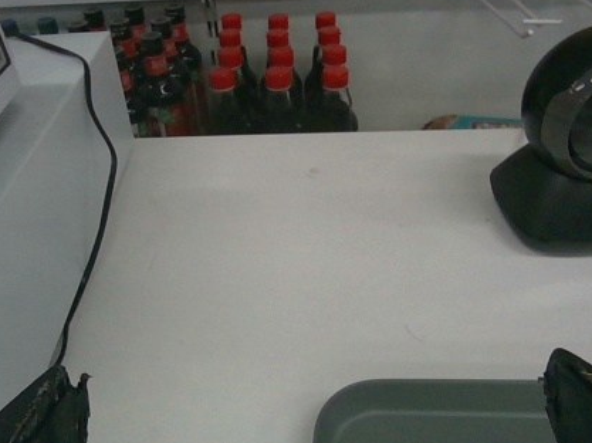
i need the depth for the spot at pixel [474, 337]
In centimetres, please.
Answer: 34.8 cm
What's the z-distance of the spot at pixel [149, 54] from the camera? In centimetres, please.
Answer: 82.6 cm
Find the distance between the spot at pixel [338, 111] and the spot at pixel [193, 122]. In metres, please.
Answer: 0.243 m
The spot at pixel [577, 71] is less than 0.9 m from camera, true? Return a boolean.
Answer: true
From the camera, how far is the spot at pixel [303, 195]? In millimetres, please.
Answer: 467 mm
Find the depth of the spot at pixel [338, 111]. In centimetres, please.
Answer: 74.0 cm
